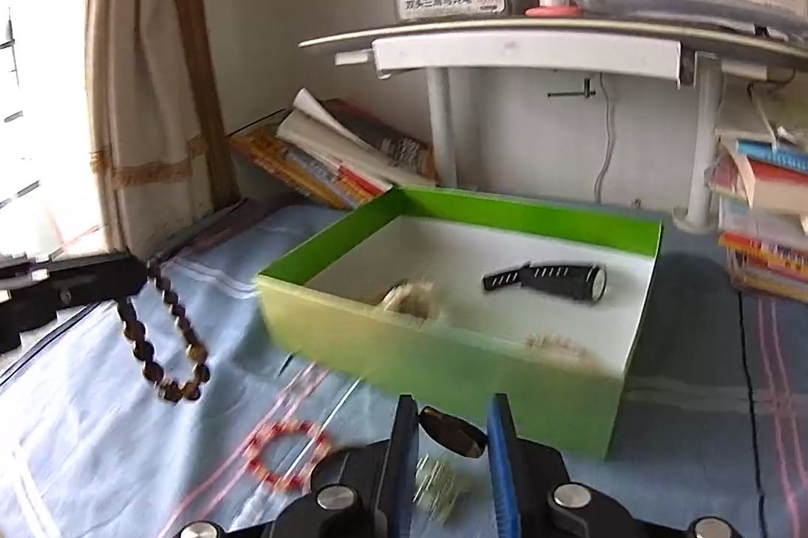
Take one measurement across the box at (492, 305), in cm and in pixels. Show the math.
True size ≈ 29.3 cm
Edge pixels: (288, 254), (636, 342)
Size in pixels = √((636 − 288)² + (342 − 254)²) = 359 px
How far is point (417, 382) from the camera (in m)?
0.30
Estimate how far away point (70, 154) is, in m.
0.47
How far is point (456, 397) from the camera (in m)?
0.29
